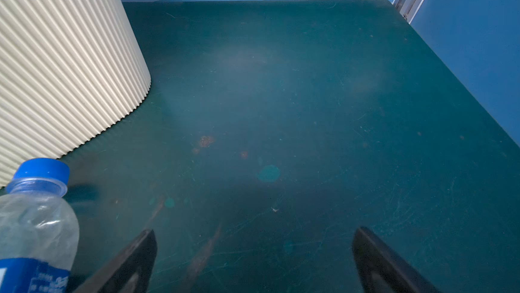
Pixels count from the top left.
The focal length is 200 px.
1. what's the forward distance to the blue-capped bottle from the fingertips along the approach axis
0.6 inches
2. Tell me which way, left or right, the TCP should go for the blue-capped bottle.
left
